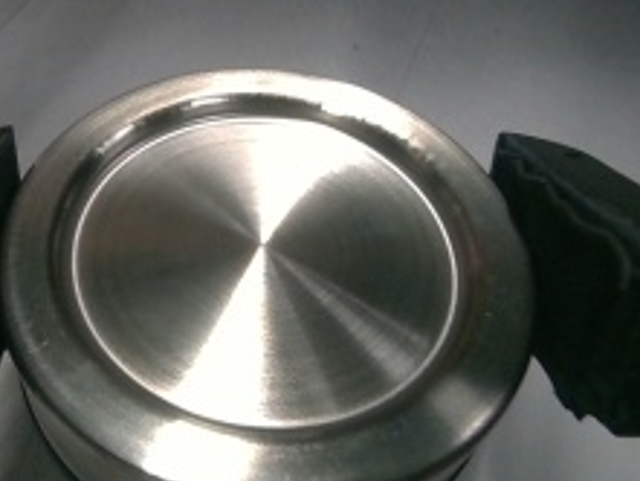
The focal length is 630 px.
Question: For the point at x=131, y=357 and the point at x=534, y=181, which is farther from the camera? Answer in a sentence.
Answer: The point at x=534, y=181 is deeper.

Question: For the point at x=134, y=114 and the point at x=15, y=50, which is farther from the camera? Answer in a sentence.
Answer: The point at x=15, y=50 is deeper.

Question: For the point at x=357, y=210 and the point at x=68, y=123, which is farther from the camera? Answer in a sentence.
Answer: The point at x=68, y=123 is deeper.

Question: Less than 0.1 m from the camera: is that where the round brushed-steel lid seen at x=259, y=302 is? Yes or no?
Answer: Yes

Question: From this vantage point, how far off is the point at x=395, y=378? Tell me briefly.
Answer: Estimated at 0.077 m.

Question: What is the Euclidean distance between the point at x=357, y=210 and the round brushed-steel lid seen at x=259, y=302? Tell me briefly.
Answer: approx 0.020 m

